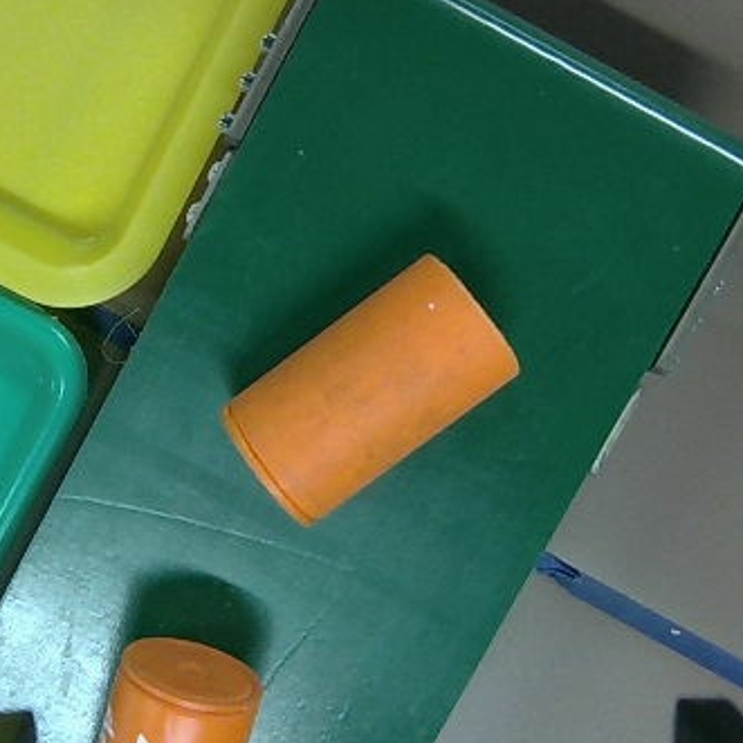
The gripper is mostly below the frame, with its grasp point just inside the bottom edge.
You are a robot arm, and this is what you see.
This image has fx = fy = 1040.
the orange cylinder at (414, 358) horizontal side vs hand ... right
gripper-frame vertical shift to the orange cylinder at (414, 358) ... 0.039 m up
